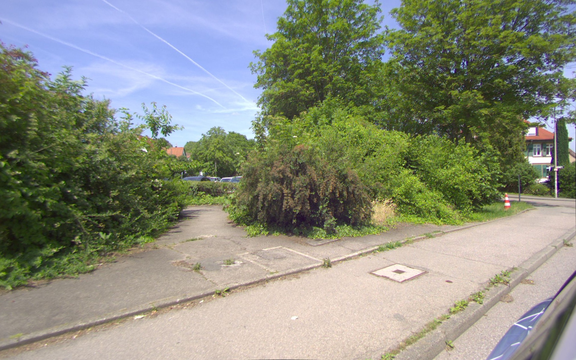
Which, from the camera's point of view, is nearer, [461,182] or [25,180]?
[25,180]

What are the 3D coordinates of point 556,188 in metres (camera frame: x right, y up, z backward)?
(25.92, -1.08, -28.39)

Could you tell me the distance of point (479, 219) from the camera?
9576 mm

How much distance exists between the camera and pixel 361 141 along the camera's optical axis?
11143 millimetres

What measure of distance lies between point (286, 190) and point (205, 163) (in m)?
70.4

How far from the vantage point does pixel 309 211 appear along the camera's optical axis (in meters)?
6.21

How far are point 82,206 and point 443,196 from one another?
10218 millimetres

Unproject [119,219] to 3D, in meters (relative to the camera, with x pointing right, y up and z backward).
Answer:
(-3.16, -0.80, -5.74)

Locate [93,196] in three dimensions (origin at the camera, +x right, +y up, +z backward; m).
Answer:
(-3.62, -0.36, -5.66)

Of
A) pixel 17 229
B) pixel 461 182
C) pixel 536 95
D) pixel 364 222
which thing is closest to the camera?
pixel 17 229

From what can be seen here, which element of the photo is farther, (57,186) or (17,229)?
(57,186)

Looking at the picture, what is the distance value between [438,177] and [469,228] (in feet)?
9.79

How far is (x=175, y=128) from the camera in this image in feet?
35.2

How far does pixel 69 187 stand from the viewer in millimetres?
4738

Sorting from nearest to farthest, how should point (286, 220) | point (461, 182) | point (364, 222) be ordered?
point (286, 220), point (364, 222), point (461, 182)

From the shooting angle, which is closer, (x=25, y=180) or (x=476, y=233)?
(x=25, y=180)

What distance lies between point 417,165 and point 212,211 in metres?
8.34

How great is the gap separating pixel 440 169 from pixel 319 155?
214 inches

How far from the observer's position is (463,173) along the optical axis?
9.78 m

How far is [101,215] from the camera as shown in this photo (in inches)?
216

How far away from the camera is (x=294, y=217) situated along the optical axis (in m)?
6.79

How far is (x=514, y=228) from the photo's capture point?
26.4 ft

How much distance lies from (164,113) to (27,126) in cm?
649
